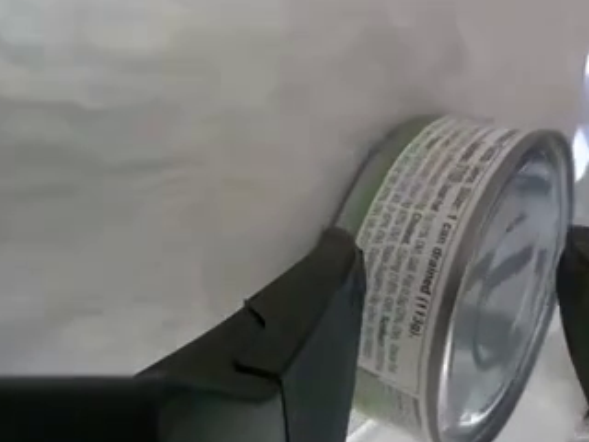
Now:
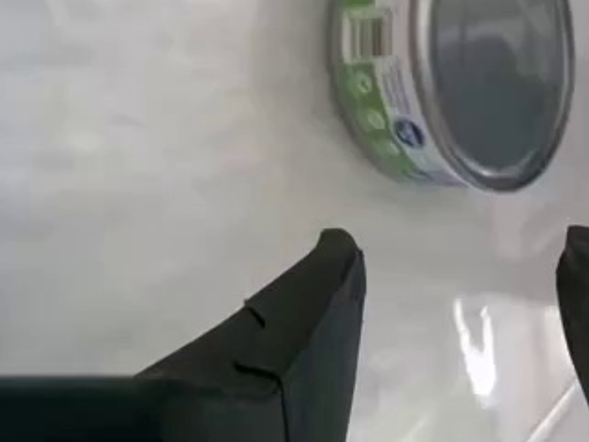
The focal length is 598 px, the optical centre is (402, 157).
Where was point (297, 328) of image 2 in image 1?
on the gripper
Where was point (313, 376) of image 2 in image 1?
on the gripper
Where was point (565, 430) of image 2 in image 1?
out of view
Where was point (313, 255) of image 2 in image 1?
on the gripper
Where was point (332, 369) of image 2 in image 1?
on the gripper
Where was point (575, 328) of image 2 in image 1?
on the gripper
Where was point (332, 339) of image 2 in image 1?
on the gripper
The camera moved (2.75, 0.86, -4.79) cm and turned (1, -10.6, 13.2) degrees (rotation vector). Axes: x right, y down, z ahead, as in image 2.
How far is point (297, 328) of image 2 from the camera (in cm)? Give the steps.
Match in image 1: it moves with the camera, so can't triangulate
Depth: about 6.9 cm
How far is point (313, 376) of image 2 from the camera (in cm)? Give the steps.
Match in image 1: it moves with the camera, so can't triangulate
Depth: about 7.1 cm
